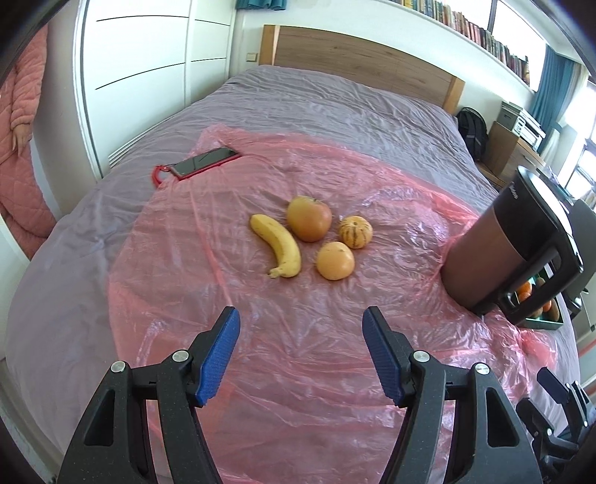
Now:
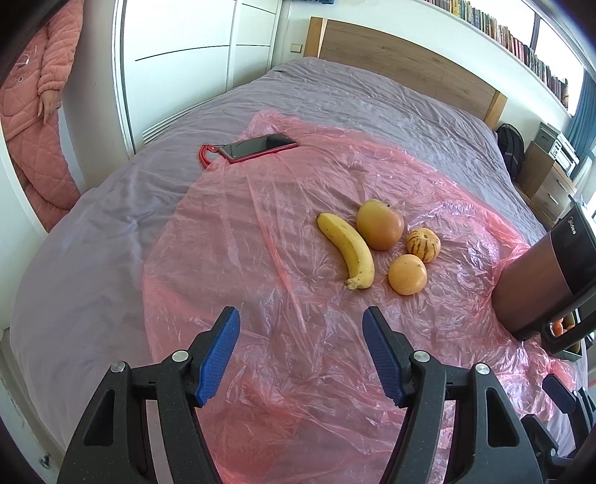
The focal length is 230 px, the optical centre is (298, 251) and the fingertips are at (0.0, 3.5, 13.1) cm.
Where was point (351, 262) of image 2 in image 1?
[278, 255]
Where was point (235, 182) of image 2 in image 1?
[180, 197]
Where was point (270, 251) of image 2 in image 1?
[207, 252]
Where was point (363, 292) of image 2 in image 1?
[289, 280]
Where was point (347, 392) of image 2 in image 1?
[271, 368]
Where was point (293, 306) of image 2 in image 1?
[224, 297]
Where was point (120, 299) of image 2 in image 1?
[93, 305]
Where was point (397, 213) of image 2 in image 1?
[323, 206]
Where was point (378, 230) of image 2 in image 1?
[304, 223]
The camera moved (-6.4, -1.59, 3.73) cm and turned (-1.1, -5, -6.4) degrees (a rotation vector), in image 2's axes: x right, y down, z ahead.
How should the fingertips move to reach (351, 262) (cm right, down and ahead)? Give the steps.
In image 1: (278, 255)
Lens distortion: small
With the camera's turn undone = (278, 255) rotated by (1.1, 5, 6.4) degrees = (298, 249)
Shift in x = 298 - 351 = -53 px
Pixels from centre = 298 - 298 = 0 px
Depth = (focal length * move right - pixels from centre * move ahead) / shift = (230 * (-6.4) - 0 * 3.73) / (-53) = (-1472 - 0) / (-53) = -1472 / (-53) = 27.8 cm
Right of the camera = (x - centre x) * depth / focal length = (351 - 298) * 27.8 / 230 = 6.4 cm
Down from the camera = (y - centre y) * depth / focal length = (262 - 251) * 27.8 / 230 = 1.3 cm
Offset = (right, down, depth) - fingertips = (6.4, 1.3, 27.8) - (0.0, 3.5, 13.1) = (6.4, -2.2, 14.7) cm
Between the fingers? no
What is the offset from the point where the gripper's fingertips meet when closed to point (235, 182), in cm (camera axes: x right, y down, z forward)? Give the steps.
In image 1: (180, 197)
Lens distortion: too large to triangulate
Depth by eye ~ 32.3 cm
Right of the camera ~ -9.4 cm
Down from the camera ~ -10.3 cm
Offset = (right, down, depth) - fingertips = (-9.4, -10.3, 32.3) - (0.0, 3.5, 13.1) = (-9.4, -13.8, 19.2) cm
Between the fingers? no
